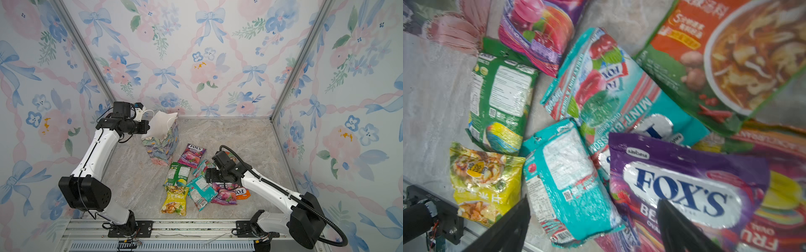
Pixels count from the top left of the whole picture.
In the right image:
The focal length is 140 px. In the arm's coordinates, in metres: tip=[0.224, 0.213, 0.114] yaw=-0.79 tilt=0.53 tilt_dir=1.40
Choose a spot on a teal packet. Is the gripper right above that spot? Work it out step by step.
Teal packet: pixel (569, 178)
Spot straight below the gripper: (612, 171)
Error right in the picture: about -0.054 m
Error up in the picture: about -0.014 m
Picture right, in the arm's axes = (cos(yaw), sin(yaw)) = (cos(-0.79), sin(-0.79)) = (0.704, -0.710)
Picture up, in the arm's axes = (-sin(yaw), cos(yaw)) = (0.710, 0.704)
Move = error right * picture right + error up * picture up = -0.054 * (0.704, -0.710) + (-0.014) * (0.710, 0.704) = (-0.048, 0.028) m
Target = tip + move = (0.224, 0.213) + (-0.048, 0.028) = (0.176, 0.241) m
Distance to move = sqrt((-0.048)^2 + 0.028^2) = 0.056 m
Lined up (within 0.02 m)? 0.056 >= 0.02, so no
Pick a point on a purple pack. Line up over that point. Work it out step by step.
Purple pack: pixel (686, 185)
Spot straight below the gripper: (612, 171)
Error right in the picture: about 0.069 m
Error up in the picture: about -0.001 m
Picture right, in the arm's axes = (cos(yaw), sin(yaw)) = (cos(-0.79), sin(-0.79)) = (0.704, -0.710)
Picture up, in the arm's axes = (-sin(yaw), cos(yaw)) = (0.710, 0.704)
Move = error right * picture right + error up * picture up = 0.069 * (0.704, -0.710) + (-0.001) * (0.710, 0.704) = (0.048, -0.050) m
Target = tip + move = (0.224, 0.213) + (0.048, -0.050) = (0.272, 0.163) m
Distance to move = sqrt(0.048^2 + (-0.050)^2) = 0.069 m
Lined up before moving (within 0.02 m)? 0.069 >= 0.02, so no
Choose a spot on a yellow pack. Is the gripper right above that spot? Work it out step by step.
Yellow pack: pixel (483, 181)
Spot straight below the gripper: (612, 171)
Error right in the picture: about -0.187 m
Error up in the picture: about -0.028 m
Picture right, in the arm's axes = (cos(yaw), sin(yaw)) = (cos(-0.79), sin(-0.79)) = (0.704, -0.710)
Picture up, in the arm's axes = (-sin(yaw), cos(yaw)) = (0.710, 0.704)
Move = error right * picture right + error up * picture up = -0.187 * (0.704, -0.710) + (-0.028) * (0.710, 0.704) = (-0.152, 0.113) m
Target = tip + move = (0.224, 0.213) + (-0.152, 0.113) = (0.072, 0.326) m
Distance to move = sqrt((-0.152)^2 + 0.113^2) = 0.189 m
Lined up (within 0.02 m)? 0.189 >= 0.02, so no
